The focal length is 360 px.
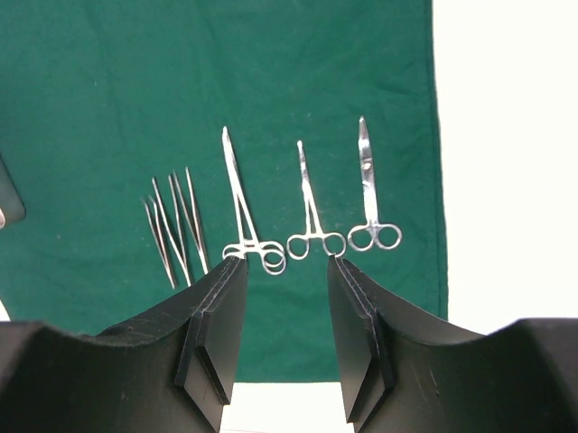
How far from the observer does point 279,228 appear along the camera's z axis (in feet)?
1.255

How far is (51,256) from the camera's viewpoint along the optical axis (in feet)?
1.507

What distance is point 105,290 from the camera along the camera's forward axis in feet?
1.513

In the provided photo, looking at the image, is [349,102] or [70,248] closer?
[349,102]

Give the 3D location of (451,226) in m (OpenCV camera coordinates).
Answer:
(0.161, 0.011, 0.348)

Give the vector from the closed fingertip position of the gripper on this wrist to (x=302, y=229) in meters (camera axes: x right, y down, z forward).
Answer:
(0.020, -0.004, 0.229)

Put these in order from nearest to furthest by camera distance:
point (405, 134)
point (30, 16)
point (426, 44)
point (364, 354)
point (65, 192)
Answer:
point (364, 354) < point (426, 44) < point (405, 134) < point (30, 16) < point (65, 192)

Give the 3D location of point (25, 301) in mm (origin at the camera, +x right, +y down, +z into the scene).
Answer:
(-370, 123, 498)

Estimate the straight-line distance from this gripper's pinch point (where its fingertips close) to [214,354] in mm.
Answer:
62

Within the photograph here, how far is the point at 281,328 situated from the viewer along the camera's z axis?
1.401 ft

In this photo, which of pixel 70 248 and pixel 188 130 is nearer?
pixel 188 130

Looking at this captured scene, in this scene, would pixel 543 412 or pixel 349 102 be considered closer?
pixel 543 412

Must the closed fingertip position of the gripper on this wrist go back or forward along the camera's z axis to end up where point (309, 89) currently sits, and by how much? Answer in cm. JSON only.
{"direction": "forward", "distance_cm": 17.9}

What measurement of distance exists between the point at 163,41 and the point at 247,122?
11.1 cm

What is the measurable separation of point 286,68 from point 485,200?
0.733ft

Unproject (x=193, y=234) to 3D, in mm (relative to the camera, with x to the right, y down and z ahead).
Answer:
(-106, 21, 403)

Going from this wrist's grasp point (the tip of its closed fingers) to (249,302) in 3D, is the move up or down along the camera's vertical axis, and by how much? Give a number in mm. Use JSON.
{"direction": "down", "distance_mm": 85}

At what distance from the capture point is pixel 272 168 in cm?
36.1

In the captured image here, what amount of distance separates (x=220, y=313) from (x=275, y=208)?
27.8 centimetres

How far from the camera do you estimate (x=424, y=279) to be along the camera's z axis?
0.369 meters

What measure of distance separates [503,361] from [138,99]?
1.295 ft

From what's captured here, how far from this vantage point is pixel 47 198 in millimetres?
428

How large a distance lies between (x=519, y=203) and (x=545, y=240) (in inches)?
1.84

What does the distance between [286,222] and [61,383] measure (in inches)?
13.50

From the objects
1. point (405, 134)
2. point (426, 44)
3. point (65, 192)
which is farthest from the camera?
point (65, 192)

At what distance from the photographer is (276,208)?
1.231 ft

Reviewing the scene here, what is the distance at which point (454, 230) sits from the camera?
348 millimetres
